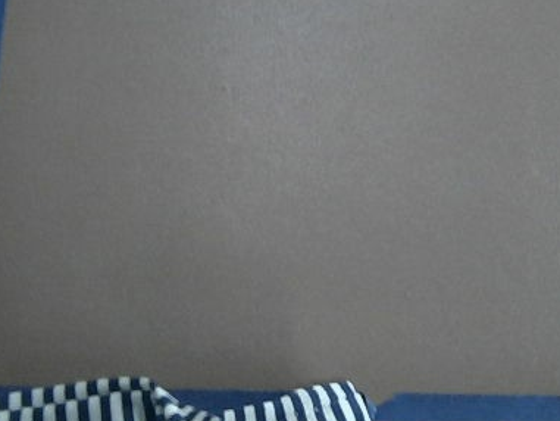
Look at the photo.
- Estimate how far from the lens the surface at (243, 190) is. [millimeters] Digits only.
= 230
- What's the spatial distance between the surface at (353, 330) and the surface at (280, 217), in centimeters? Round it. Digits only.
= 5
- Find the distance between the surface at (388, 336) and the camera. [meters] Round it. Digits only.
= 0.23
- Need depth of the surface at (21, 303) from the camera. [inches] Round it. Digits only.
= 8
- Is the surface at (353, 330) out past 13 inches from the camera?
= Nope.
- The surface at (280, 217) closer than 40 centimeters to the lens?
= Yep.
